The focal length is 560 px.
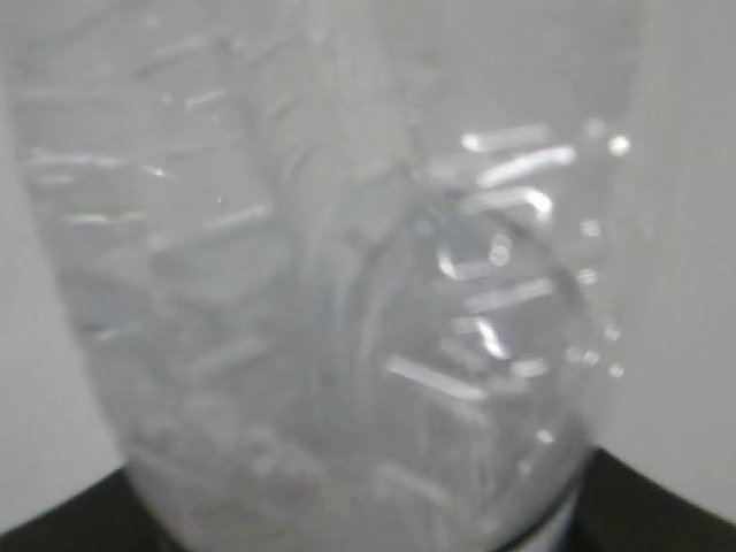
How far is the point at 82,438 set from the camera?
304 mm

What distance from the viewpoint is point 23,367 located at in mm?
276

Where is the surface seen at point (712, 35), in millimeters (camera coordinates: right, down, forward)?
(196, -126, 326)

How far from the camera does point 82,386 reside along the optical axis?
313 mm

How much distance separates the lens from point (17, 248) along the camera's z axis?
0.291m

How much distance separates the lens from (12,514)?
0.248 m

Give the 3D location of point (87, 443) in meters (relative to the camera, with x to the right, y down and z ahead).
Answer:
(-0.153, 0.102, 0.308)

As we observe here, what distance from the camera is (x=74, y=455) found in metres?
0.295

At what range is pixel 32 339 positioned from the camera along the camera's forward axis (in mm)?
286

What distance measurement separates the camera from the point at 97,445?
1.033 feet

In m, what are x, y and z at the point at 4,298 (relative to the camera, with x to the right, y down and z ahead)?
(-0.177, 0.021, 0.275)

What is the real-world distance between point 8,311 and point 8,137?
0.292 ft

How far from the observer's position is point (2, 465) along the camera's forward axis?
0.250m
